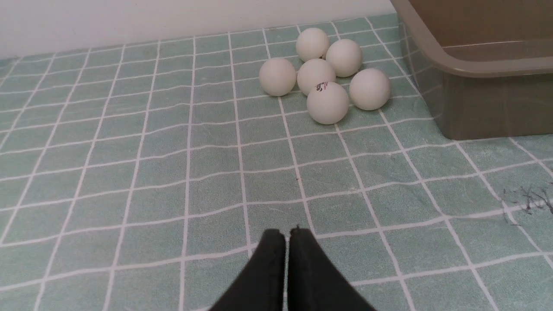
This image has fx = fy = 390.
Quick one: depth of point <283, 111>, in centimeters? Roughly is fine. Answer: 39 cm.
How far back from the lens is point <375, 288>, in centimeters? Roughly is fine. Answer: 25 cm.
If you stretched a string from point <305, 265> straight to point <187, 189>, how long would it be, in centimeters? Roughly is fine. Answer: 24 cm.
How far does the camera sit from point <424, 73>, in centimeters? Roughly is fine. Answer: 37 cm.
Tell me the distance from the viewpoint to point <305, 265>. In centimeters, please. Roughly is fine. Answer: 9 cm.
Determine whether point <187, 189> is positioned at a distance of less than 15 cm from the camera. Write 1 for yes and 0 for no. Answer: 0
